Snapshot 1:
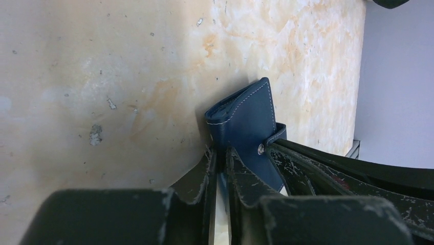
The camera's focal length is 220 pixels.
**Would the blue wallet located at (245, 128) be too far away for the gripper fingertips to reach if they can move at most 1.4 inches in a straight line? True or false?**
false

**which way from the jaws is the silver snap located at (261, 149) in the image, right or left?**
right

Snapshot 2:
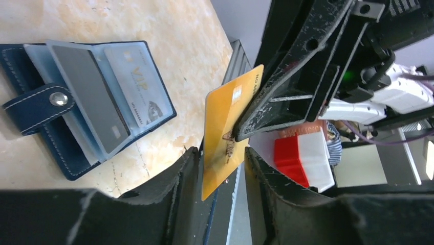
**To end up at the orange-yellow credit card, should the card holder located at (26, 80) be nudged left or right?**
right

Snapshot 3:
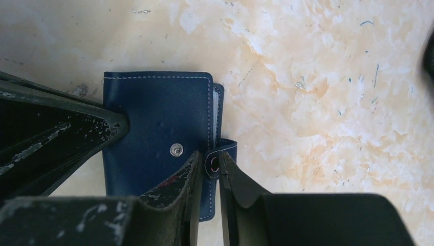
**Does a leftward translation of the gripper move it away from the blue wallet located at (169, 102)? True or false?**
false

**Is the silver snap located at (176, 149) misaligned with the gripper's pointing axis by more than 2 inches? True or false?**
false

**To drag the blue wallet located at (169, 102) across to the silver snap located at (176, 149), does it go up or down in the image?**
down

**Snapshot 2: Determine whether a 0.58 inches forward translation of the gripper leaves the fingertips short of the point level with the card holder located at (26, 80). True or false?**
true

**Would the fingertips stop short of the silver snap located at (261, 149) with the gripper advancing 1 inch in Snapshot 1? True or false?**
false

